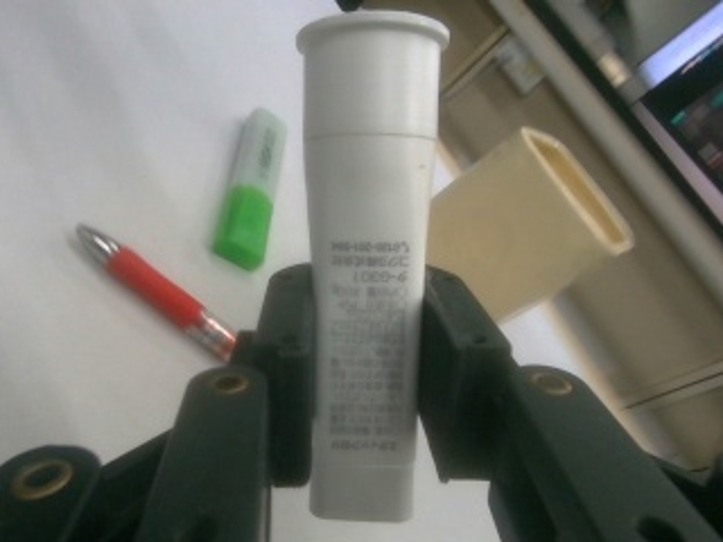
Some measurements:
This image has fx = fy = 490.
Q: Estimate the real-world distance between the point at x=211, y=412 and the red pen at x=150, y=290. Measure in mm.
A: ~131 millimeters
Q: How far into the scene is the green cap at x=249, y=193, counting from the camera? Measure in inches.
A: ~9.4 inches
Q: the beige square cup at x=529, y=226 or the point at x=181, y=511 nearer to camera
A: The point at x=181, y=511
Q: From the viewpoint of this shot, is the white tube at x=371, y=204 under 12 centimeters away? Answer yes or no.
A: Yes
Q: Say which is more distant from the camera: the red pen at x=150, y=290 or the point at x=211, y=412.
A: The red pen at x=150, y=290
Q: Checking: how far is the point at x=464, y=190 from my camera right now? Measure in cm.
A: ~28.0 centimeters
